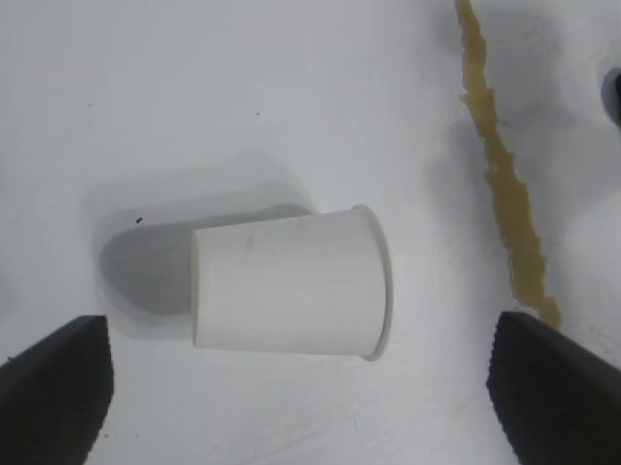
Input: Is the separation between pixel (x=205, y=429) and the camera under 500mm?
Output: Yes.
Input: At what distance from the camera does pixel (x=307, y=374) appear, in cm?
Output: Roughly 28.2cm.
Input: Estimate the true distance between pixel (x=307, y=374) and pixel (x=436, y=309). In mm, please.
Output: Just about 86mm.
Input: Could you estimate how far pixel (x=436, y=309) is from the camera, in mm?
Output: About 316mm from the camera.
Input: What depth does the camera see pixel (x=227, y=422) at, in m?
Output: Close to 0.264m.
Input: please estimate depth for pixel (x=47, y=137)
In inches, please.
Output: Depth: 9.2in.
